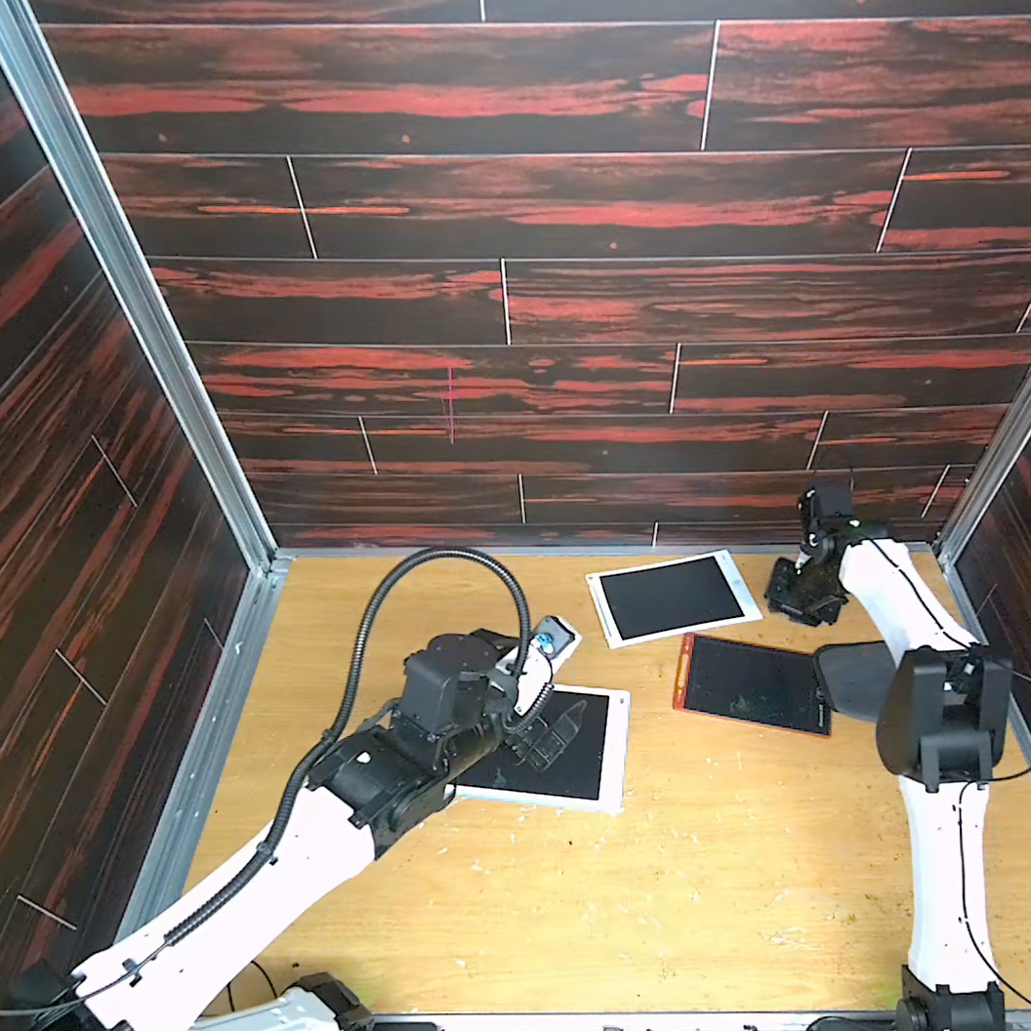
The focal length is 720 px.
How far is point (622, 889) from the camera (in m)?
0.865
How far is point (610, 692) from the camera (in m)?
1.046
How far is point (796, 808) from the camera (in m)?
0.936
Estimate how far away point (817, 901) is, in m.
0.862
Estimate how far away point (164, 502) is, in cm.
97.6
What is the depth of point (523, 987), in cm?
80.9
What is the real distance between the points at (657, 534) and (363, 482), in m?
0.493
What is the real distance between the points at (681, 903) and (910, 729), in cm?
36.8
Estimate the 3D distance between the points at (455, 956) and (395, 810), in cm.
38.9
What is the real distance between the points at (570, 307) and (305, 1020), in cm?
82.8
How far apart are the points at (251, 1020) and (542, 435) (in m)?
0.795
